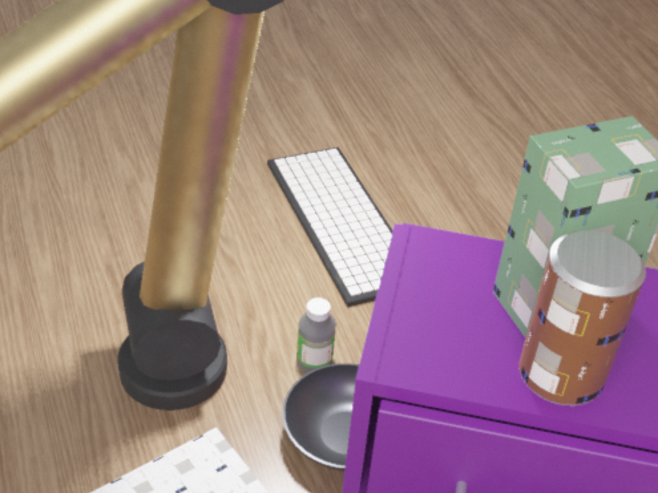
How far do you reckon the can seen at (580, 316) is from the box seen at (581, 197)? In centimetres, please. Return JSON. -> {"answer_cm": 8}
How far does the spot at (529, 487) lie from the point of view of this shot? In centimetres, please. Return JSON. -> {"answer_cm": 78}
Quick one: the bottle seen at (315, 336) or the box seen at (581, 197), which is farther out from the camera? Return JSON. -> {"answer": "bottle"}
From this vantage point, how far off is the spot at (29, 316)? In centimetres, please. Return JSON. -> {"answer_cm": 144}
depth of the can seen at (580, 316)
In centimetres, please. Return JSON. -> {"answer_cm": 69}
